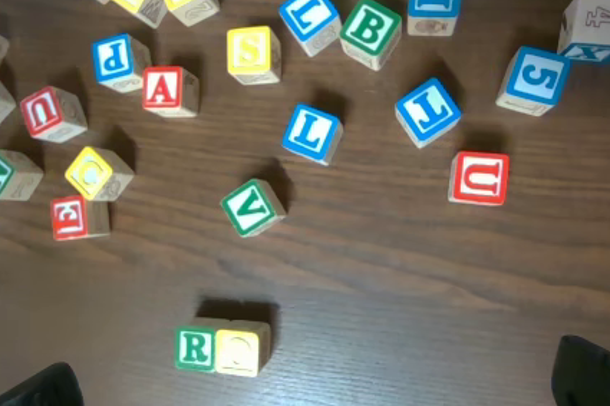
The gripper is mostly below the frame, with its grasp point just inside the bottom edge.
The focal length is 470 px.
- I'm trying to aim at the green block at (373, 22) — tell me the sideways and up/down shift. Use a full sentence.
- The alignment correction needed for the green block at (373, 22) in the end effector's frame is 0.044 m to the right and 0.063 m up.
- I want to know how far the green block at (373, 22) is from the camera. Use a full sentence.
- The estimated depth of the green block at (373, 22) from the camera is 0.293 m.
